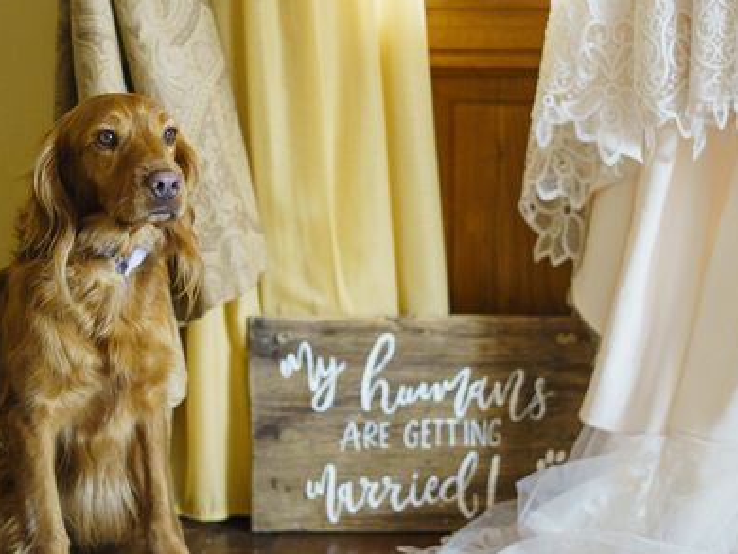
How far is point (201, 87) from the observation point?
1852 mm

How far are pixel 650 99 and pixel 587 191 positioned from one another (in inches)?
8.2

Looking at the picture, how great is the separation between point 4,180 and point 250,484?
630mm

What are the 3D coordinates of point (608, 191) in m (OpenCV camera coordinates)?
(0.31, -0.11, 1.71)

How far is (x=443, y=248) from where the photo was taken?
1961mm

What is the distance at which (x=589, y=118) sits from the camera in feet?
5.30

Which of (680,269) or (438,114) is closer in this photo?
(680,269)

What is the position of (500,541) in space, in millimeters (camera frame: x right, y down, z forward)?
(180, 362, 1802)

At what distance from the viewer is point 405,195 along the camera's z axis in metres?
1.93

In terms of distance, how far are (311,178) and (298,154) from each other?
4 cm

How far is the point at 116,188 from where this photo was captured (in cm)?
158

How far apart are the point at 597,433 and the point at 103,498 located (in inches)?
26.4

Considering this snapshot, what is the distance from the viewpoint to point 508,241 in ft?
6.77

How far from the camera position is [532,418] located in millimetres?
1939

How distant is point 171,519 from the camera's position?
1770mm

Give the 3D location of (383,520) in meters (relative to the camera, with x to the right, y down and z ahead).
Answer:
(0.02, 0.36, 1.97)

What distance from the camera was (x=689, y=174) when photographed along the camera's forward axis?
1645 millimetres

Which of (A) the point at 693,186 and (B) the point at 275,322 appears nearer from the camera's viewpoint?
(A) the point at 693,186

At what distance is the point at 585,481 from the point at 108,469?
633 millimetres

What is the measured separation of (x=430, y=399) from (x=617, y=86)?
58cm
